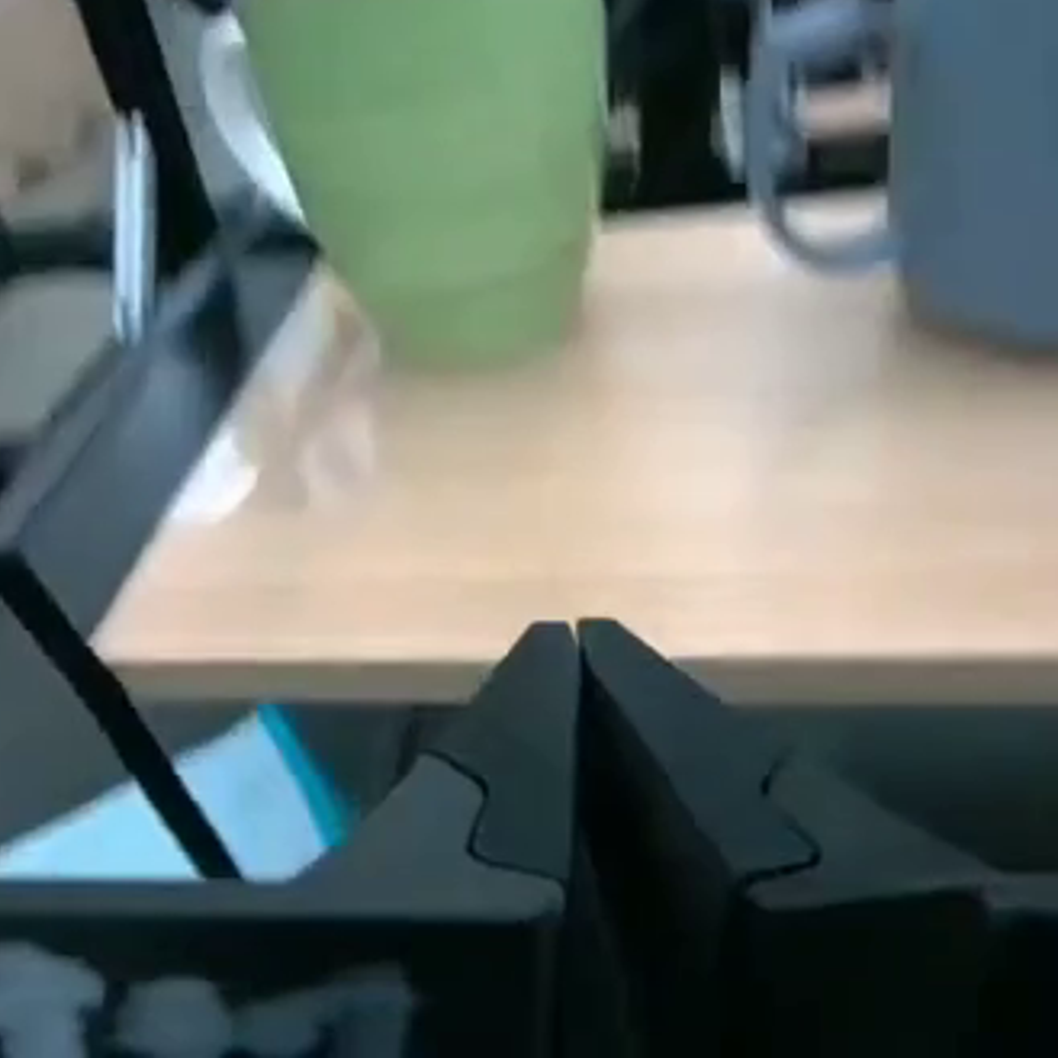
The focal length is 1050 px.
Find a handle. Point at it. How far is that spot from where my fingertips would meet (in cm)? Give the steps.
Where the fingertips would meet: pixel (567, 662), depth ≈ 10.9 cm
Handle: pixel (217, 88), depth ≈ 29.5 cm
Ahead = object depth − fingertip depth = 29.5 − 10.9 = 18.6 cm
Right of the fingertips ≈ -8.1 cm
Down from the fingertips ≈ -13.1 cm
Total distance = √(ahead² + right² + down²) = √(18.6² + (-8.1)² + (-13.1)²) = 24.1 cm
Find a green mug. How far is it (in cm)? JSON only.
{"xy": [410, 40], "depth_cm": 22.1}
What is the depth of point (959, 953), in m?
0.04
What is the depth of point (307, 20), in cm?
22.3
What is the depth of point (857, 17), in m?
0.24
